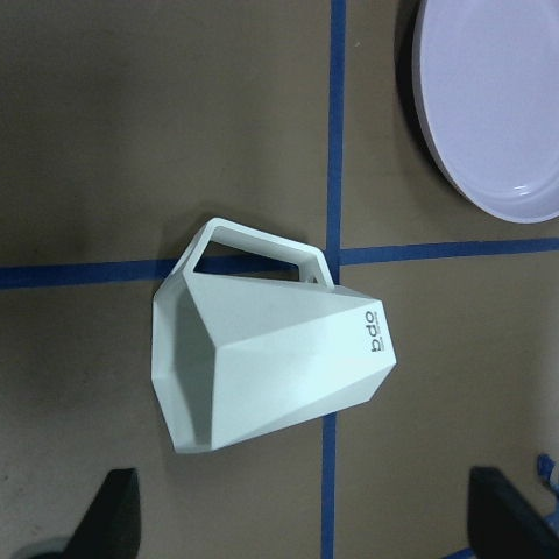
How far would my fingertips travel in a straight line to get to the plate at [523, 80] in centimetres? Just the number.
Answer: 32.2
